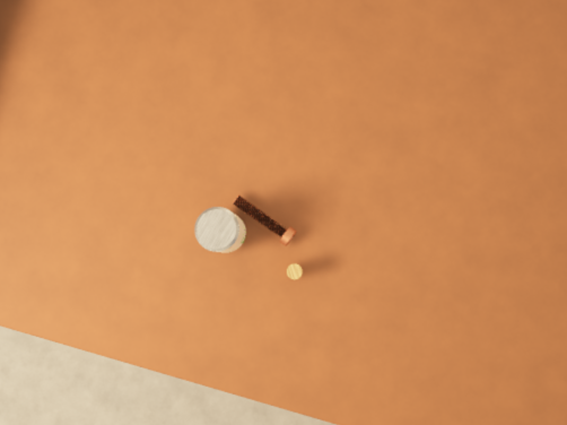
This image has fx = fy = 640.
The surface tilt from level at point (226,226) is 0 degrees.
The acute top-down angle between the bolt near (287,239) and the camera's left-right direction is 35 degrees.
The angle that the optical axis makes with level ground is 85 degrees.
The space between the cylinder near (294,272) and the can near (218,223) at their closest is 8.5 cm.
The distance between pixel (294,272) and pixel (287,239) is 6.1 cm.
